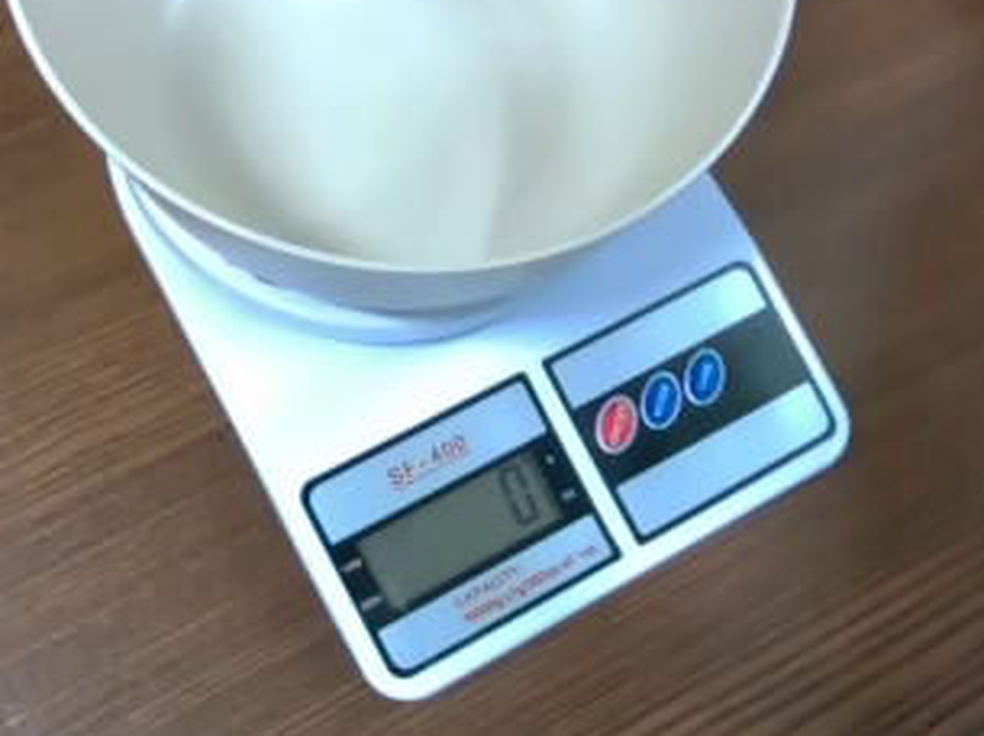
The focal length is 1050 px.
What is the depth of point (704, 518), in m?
0.280
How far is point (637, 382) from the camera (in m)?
0.283
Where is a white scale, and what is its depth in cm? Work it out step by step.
Pixel: (508, 460)
Edges: (245, 446), (721, 194)
Apparent span = √((721 − 245)² + (446 − 194)²) = 539 px
Real span ≈ 15.0 cm
Distance from the camera = focal length × real span ÷ apparent span = 1050 × 15.0 ÷ 539 = 29.2 cm
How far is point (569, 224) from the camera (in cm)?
26.2
